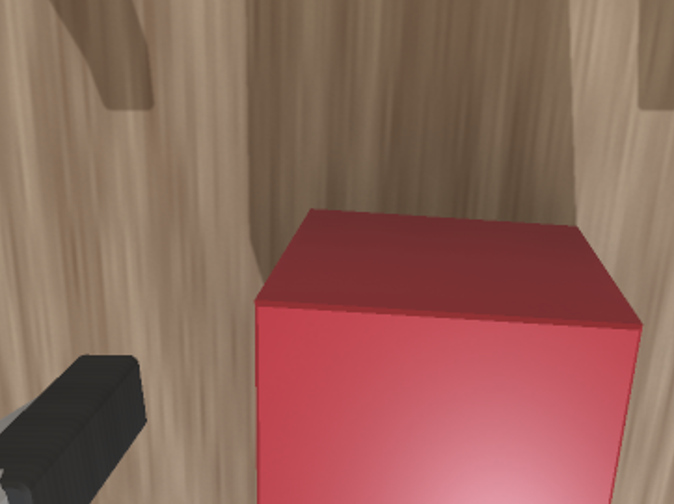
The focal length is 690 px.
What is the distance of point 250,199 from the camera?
139 mm

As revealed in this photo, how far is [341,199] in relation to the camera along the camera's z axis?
13.6 centimetres

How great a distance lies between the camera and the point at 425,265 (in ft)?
0.357

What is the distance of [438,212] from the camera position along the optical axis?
0.134 m

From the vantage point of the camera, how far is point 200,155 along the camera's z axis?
5.39 inches

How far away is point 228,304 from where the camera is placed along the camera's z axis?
14.7 cm

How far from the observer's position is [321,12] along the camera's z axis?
125 millimetres

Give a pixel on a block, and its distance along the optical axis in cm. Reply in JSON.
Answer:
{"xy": [438, 415], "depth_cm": 9.7}

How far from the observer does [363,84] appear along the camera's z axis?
0.128 m
